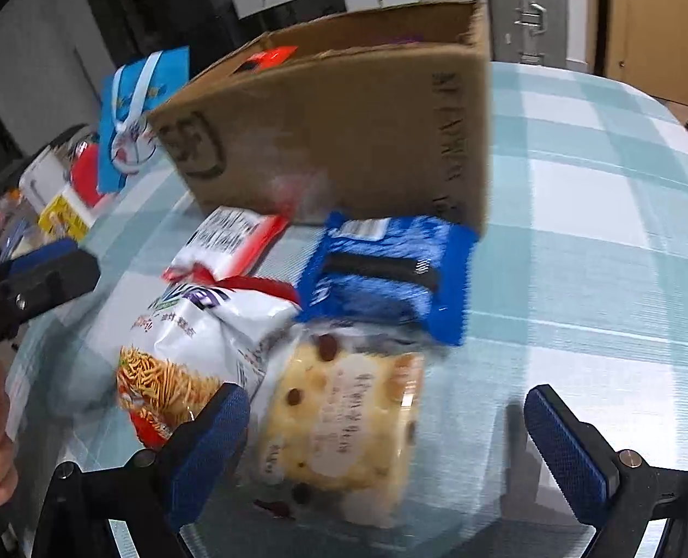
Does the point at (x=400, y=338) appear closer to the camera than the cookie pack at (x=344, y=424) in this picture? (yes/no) No
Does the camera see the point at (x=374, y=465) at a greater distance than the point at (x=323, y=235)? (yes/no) No
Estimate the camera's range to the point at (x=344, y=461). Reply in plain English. From the lens, the point at (x=344, y=461) is about 11.0 centimetres away.
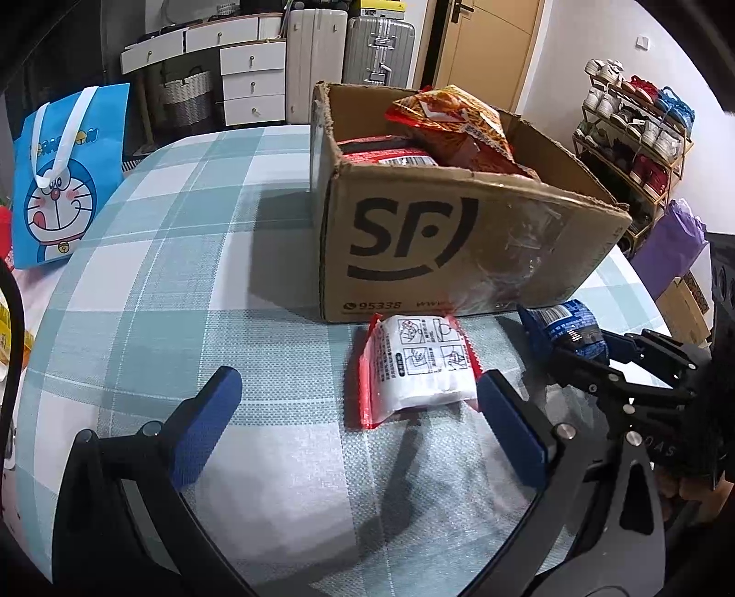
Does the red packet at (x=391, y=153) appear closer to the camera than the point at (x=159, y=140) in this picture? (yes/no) Yes
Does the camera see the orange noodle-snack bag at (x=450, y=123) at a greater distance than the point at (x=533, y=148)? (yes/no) No
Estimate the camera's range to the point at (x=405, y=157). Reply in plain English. From the lens, the point at (x=405, y=157) is about 17.7 centimetres away.
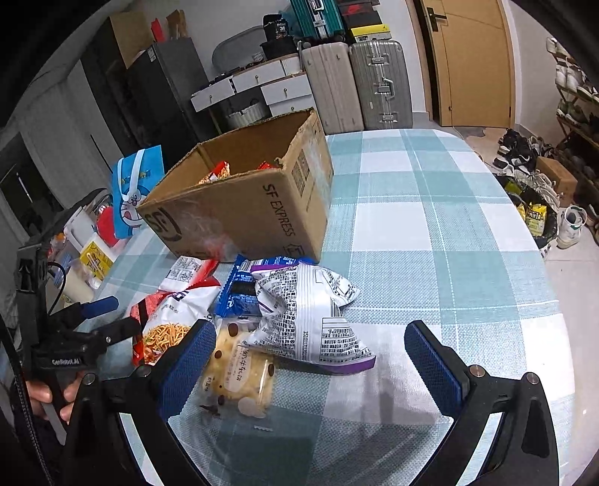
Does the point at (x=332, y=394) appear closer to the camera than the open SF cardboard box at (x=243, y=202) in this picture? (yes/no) Yes
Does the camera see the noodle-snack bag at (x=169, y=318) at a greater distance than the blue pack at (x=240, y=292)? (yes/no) No
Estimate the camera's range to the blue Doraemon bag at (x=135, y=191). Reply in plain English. From the lens, the blue Doraemon bag at (x=135, y=191) is about 50.3 centimetres away.
